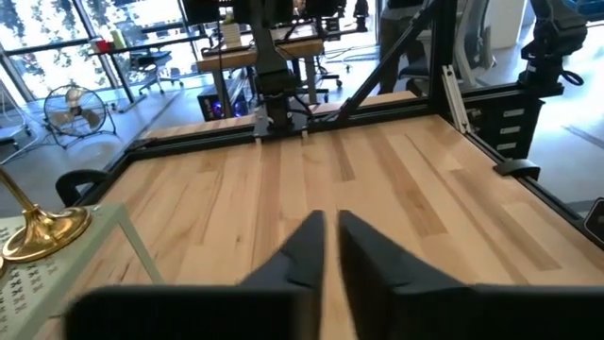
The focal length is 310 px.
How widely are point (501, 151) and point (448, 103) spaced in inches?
8.10

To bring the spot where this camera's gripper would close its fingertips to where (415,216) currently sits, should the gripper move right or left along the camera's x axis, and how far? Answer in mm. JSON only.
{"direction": "right", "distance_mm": 151}

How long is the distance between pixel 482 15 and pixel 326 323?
2.283m

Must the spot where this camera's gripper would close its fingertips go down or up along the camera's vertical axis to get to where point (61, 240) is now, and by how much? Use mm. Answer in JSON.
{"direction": "down", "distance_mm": 41}

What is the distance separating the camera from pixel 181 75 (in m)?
4.381

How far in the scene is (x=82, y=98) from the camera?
3.413m

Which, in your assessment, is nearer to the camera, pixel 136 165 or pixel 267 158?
pixel 267 158

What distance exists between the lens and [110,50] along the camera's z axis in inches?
153.21

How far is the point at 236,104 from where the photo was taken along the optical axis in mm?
2396

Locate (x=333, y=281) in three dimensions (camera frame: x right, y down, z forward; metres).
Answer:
(0.035, 0.130, 0.364)

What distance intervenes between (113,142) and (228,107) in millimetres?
2050

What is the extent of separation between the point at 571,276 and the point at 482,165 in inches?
9.18

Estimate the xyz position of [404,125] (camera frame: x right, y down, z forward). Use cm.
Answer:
(23.2, -11.1, 70.5)

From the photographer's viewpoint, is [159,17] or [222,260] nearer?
[222,260]

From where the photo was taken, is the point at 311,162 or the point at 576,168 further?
the point at 576,168

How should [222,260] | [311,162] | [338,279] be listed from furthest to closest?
[311,162], [222,260], [338,279]

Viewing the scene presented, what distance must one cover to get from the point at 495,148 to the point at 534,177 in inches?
12.12

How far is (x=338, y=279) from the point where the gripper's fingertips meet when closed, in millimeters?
281

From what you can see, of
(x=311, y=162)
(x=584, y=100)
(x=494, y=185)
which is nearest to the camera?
(x=494, y=185)

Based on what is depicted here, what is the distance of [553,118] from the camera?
240.0cm

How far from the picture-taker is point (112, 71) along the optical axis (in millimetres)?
4276

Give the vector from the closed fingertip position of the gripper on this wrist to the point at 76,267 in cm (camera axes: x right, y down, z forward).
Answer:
(-20.3, 6.1, 14.8)

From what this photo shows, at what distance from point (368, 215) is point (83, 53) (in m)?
5.101

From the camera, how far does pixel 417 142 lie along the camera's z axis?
2.063 ft

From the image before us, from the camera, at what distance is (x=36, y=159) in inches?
127.85

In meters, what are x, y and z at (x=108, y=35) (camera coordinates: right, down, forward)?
(-2.602, -1.828, 4.017)

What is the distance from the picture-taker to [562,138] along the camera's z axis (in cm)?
212.9
